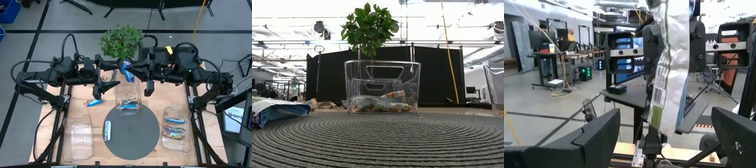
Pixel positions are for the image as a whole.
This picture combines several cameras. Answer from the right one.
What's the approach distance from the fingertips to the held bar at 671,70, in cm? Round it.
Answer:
3 cm.
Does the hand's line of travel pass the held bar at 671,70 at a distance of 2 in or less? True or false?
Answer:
True.
